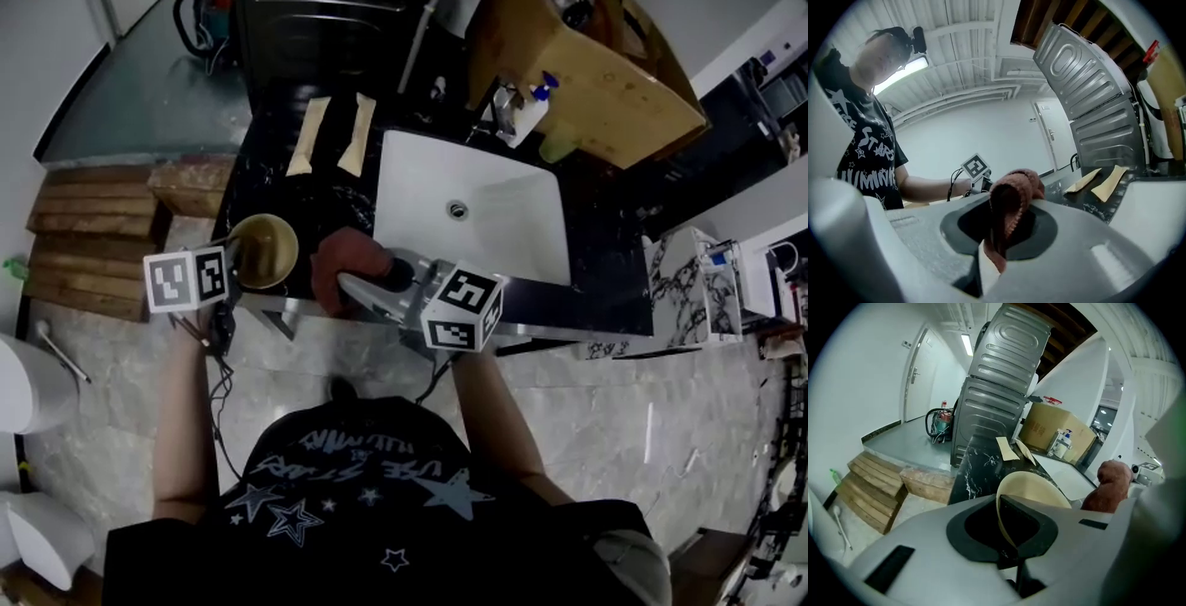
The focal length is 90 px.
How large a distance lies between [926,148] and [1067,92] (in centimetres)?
280.6

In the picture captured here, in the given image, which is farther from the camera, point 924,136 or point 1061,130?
point 1061,130

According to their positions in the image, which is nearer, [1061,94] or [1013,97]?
[1061,94]

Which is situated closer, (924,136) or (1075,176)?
(1075,176)

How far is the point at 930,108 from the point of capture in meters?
1.734

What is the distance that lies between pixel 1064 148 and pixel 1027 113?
4.631 feet

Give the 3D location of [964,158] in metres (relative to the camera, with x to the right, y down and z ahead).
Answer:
(-0.778, 0.210, 1.957)

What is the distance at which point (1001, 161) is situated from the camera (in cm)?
201.8

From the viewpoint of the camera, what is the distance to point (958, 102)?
6.524 feet

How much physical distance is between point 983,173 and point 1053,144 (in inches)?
96.18

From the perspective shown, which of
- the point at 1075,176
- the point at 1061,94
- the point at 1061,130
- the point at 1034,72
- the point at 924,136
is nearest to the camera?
the point at 1075,176

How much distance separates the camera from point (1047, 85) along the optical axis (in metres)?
2.102

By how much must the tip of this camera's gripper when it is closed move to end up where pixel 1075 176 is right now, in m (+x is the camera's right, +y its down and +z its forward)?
(0.357, 0.070, 0.219)

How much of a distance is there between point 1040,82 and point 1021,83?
0.571 m

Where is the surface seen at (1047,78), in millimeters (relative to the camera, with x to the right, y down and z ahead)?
(478, -711, 691)

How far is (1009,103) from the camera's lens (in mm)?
2267

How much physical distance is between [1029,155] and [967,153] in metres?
1.464

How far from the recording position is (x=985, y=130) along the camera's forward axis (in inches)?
82.55

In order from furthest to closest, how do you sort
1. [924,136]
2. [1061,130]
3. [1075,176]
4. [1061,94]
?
1. [1061,130]
2. [924,136]
3. [1061,94]
4. [1075,176]

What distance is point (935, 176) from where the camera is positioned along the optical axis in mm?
1843

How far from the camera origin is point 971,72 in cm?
151.9

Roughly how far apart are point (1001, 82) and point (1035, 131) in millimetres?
1498

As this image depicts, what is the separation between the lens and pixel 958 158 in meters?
1.946

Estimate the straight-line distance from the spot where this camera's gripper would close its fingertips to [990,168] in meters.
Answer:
1.911

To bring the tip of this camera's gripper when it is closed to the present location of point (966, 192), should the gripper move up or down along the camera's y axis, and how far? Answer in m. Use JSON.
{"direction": "down", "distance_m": 0.075}

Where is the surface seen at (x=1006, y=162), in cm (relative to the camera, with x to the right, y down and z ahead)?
(16.4, 29.1, 202.4)

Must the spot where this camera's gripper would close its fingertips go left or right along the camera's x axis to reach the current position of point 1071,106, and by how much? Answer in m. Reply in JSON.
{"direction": "right", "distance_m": 0.593}
